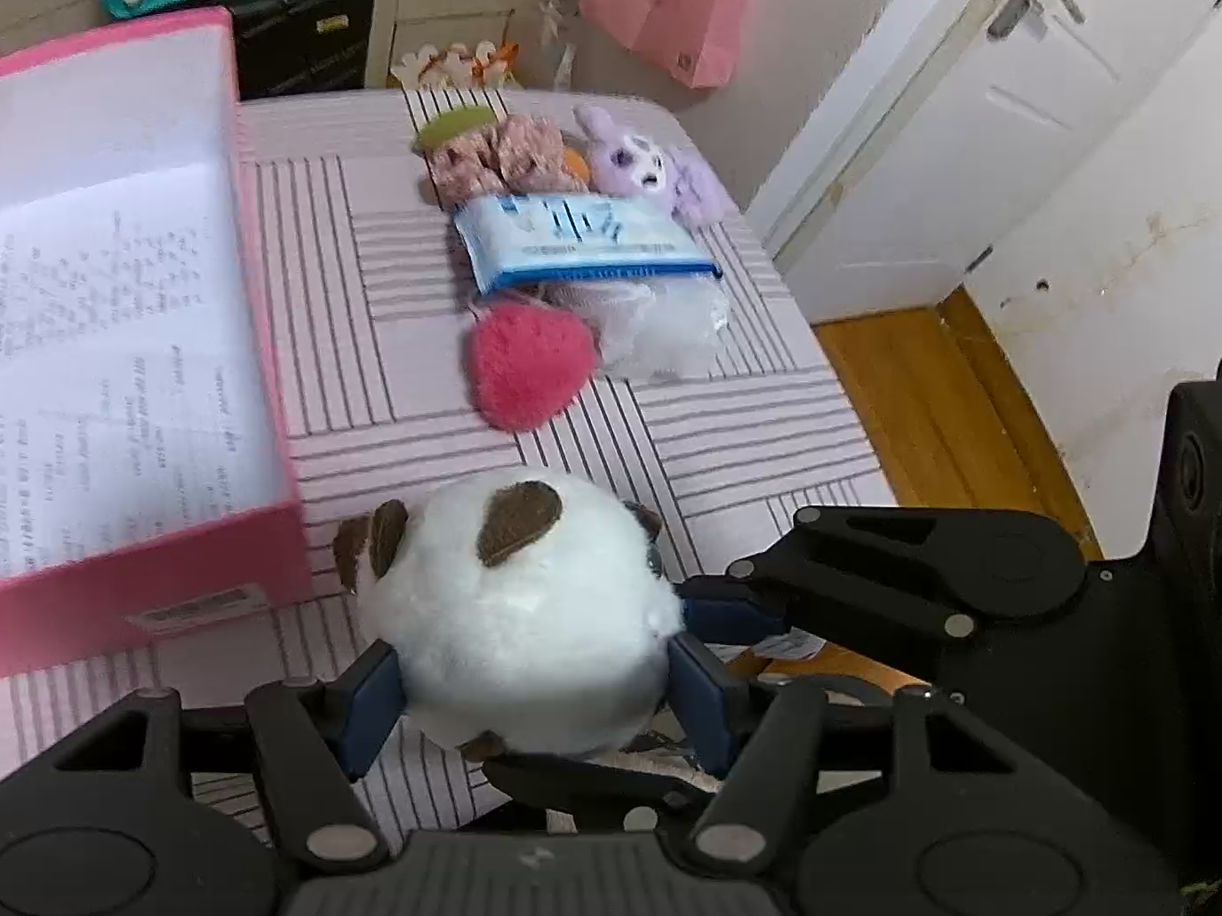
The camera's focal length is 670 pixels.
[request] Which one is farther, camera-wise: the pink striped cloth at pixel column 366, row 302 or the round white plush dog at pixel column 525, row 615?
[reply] The pink striped cloth.
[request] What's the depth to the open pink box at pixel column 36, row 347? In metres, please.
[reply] 0.263 m.
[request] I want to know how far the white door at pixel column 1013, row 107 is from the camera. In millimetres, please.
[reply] 760 mm.
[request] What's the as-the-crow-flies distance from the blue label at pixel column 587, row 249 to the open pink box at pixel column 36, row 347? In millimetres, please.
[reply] 288 mm.
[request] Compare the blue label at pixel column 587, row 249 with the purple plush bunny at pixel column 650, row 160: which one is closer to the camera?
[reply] The blue label.
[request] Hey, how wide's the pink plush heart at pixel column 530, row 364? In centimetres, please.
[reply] 5.9 cm.
